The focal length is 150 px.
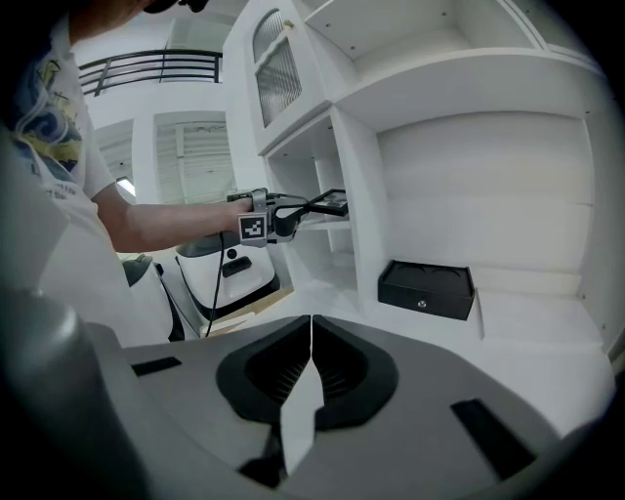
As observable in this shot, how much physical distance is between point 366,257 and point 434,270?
0.23 metres

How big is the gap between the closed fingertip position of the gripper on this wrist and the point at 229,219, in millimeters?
232

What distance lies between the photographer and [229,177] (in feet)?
11.59

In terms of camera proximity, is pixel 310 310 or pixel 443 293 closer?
pixel 443 293

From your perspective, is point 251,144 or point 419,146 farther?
point 251,144

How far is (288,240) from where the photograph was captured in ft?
1.03

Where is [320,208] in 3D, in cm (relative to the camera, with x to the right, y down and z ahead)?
(1.7, -9.1, 34.4)

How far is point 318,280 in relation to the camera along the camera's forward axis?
1.877ft

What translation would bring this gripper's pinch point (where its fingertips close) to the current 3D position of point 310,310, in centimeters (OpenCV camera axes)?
(-0.4, 14.0, 32.2)

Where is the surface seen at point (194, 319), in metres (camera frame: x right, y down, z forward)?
(-0.827, 0.509, 0.803)

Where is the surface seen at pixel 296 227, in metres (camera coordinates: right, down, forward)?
(-0.040, -0.045, 0.335)

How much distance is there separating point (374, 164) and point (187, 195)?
5.03 meters

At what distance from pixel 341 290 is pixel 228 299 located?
582 millimetres

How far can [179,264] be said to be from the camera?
69.4cm

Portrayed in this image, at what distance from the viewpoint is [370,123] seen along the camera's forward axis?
304mm

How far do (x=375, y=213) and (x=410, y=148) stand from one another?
0.737ft

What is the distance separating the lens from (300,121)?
272mm

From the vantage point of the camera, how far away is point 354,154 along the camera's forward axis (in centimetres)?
26.9

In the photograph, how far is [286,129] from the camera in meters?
0.30

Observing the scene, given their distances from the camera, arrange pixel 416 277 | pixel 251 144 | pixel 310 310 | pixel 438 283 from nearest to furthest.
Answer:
pixel 438 283, pixel 416 277, pixel 310 310, pixel 251 144

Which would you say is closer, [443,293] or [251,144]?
[443,293]

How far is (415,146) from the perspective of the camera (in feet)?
1.03

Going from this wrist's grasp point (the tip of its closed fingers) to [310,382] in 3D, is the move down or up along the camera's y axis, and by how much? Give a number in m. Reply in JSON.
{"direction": "down", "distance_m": 0.205}

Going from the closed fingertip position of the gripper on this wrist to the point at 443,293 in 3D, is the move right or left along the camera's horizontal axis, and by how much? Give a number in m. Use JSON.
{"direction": "right", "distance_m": 0.304}

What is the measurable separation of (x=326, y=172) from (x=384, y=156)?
233mm

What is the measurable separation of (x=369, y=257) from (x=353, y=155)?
228mm

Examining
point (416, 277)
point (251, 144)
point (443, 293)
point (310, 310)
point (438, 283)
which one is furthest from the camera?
point (251, 144)
